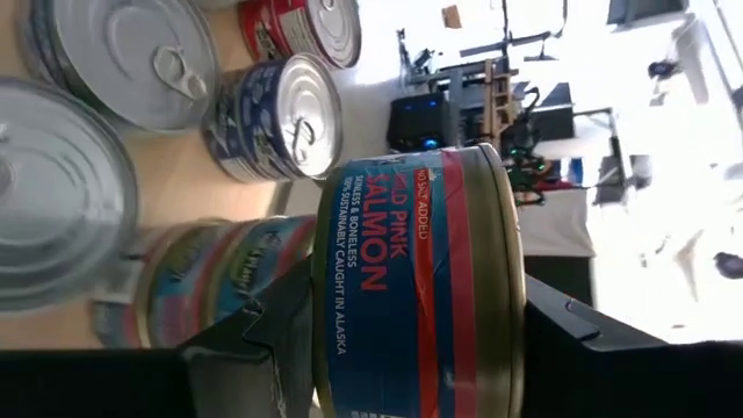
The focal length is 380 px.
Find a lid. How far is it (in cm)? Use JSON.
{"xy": [67, 186], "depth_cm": 14.7}
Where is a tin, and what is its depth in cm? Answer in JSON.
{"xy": [422, 359], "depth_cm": 7.6}
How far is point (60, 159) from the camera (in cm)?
14.5
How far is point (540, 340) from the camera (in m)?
0.070
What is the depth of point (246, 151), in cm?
24.3
